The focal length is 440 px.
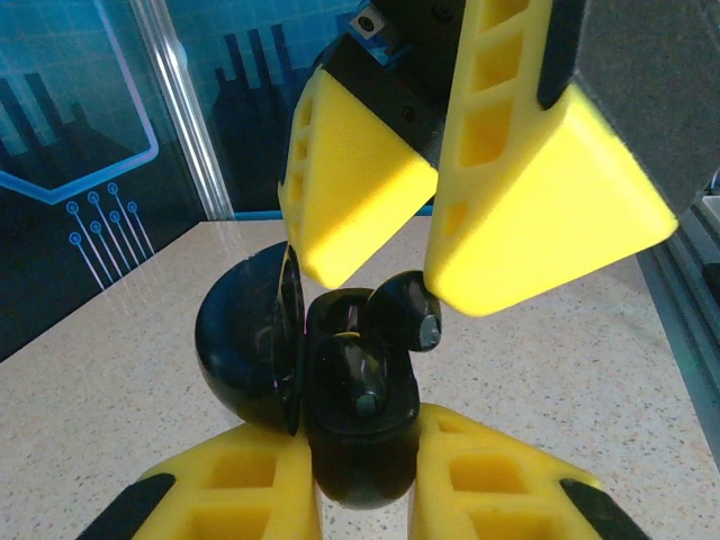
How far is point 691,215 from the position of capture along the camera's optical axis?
1.758 ft

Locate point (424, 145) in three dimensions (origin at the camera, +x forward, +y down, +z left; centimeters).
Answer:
(14.9, -4.2, -2.2)

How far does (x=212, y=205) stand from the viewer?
0.846 metres

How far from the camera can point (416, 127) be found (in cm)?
14.7

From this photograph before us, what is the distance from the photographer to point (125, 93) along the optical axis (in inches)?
27.08

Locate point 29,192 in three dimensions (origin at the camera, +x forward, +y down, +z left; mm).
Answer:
(558, -98, 425)

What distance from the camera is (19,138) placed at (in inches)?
21.58

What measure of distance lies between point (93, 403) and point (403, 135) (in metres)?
0.432

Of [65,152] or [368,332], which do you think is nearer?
[368,332]

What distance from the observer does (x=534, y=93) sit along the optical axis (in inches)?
2.42

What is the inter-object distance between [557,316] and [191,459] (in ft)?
1.354

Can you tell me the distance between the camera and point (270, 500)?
61 mm

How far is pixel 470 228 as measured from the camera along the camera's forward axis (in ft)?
0.229

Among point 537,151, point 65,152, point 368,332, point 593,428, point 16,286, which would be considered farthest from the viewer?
point 65,152

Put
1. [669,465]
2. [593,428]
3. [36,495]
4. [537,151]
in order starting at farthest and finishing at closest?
[36,495], [593,428], [669,465], [537,151]

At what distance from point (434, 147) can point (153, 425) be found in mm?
363

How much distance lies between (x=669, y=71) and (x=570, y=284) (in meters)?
0.433

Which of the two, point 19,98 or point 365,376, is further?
point 19,98

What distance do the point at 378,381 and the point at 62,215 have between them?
2.204 ft

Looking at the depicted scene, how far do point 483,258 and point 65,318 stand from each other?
0.671 meters

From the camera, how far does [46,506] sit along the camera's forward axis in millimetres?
331

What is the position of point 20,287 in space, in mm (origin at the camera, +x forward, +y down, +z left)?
(548, 23, 429)

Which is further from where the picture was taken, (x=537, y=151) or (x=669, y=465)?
(x=669, y=465)
